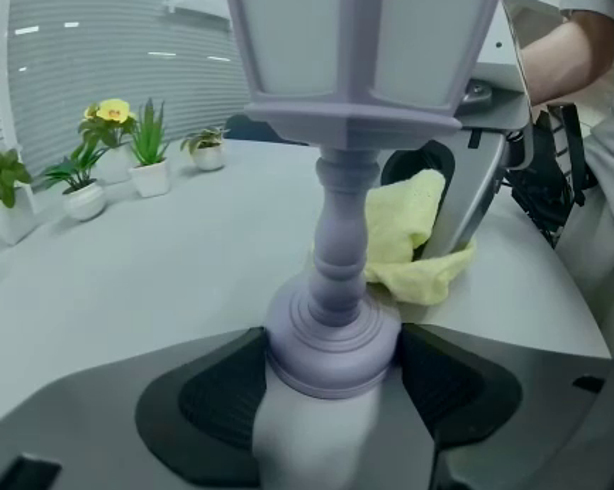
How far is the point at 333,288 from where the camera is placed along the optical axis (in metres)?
0.07

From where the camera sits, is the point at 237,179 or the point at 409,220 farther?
the point at 237,179

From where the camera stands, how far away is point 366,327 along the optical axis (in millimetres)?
86

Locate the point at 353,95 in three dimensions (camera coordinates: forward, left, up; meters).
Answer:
(0.033, -0.008, 0.028)

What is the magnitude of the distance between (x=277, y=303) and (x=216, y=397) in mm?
50

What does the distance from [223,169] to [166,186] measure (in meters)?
0.12

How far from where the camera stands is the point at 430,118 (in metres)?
0.04

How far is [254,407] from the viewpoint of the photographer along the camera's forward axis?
0.08 meters

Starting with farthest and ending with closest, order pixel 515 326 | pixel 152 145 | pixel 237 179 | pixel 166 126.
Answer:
pixel 166 126, pixel 237 179, pixel 152 145, pixel 515 326

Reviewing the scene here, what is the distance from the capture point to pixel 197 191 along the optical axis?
289 mm

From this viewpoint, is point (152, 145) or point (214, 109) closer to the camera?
point (152, 145)

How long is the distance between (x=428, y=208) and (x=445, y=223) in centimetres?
1.5

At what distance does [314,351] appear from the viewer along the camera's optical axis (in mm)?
95

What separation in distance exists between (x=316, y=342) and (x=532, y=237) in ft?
0.99

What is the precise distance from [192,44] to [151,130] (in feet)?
2.46

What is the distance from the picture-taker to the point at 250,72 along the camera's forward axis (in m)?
0.04

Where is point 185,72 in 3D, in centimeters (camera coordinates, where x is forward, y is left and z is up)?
(62.5, 49.6, 64.3)

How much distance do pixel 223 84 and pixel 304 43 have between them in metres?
1.09

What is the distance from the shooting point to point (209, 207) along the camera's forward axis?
0.820ft

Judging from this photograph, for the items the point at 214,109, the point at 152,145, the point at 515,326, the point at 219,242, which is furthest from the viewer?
the point at 214,109

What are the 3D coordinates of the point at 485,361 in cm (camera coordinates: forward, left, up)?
(4.6, -4.9, -3.6)

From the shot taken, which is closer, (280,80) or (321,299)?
(280,80)

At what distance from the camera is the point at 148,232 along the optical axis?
0.667ft
